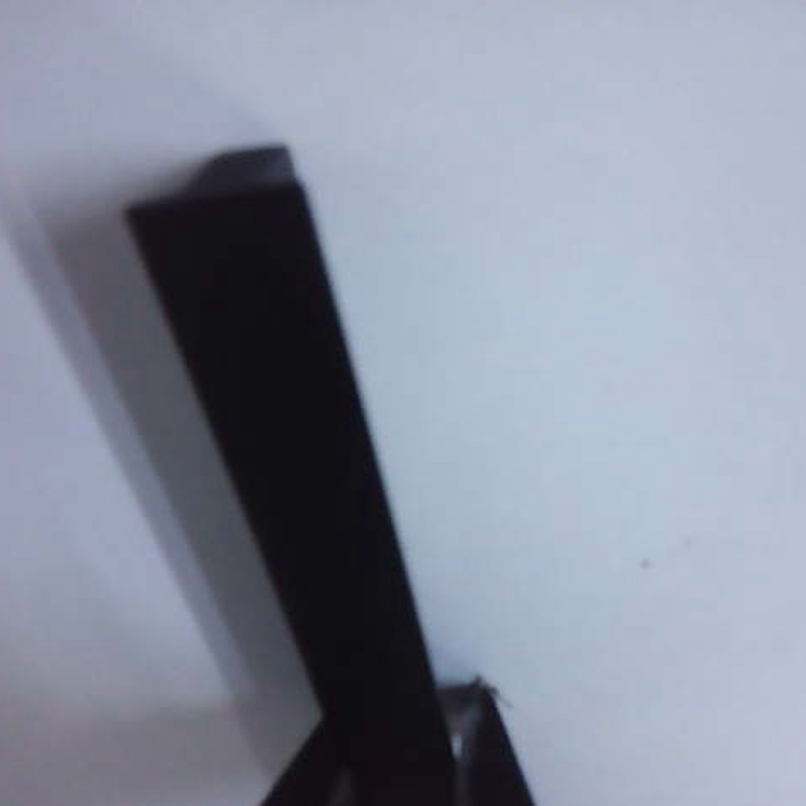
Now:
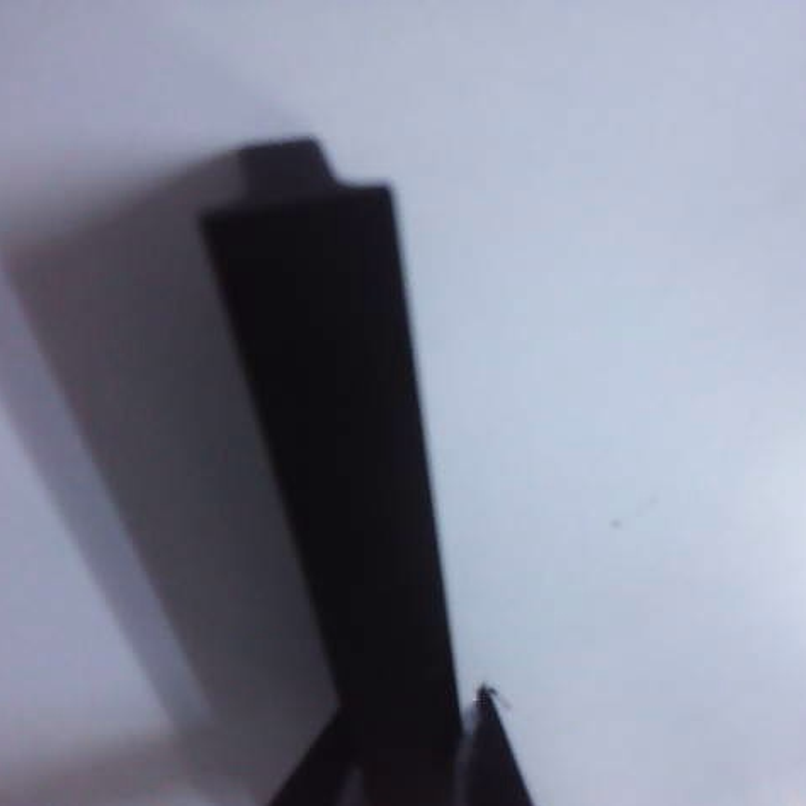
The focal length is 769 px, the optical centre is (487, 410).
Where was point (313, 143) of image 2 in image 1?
moved
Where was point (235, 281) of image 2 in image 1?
on the gripper
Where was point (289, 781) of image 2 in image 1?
on the gripper
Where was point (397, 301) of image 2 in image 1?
on the gripper
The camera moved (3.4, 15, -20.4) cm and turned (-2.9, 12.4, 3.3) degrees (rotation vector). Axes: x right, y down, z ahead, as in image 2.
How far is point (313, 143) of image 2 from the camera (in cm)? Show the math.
Same point in image 1: it moved, so can't triangulate
Depth by eye ≈ 6.6 cm
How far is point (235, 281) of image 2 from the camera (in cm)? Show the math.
Same point in image 1: it moves with the camera, so can't triangulate
Depth by eye ≈ 5.8 cm
